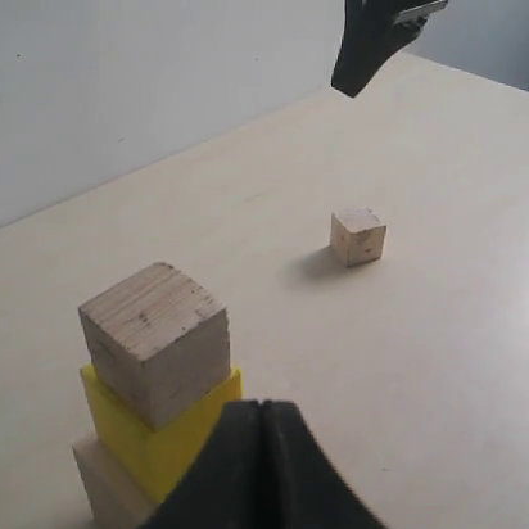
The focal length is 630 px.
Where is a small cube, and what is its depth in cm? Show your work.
Location: (357, 230)
Edge pixels: (358, 209), (358, 263)
Size in pixels = 263 − 209 = 54 px
Physical size ≈ 5.3 cm
Depth = focal length × physical size / size in pixels = 630 × 5.3 / 54 = 61.8 cm
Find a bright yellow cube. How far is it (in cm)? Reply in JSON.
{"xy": [157, 456], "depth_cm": 31.0}
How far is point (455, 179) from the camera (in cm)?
74.7
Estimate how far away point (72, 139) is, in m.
0.702
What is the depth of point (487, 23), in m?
1.225
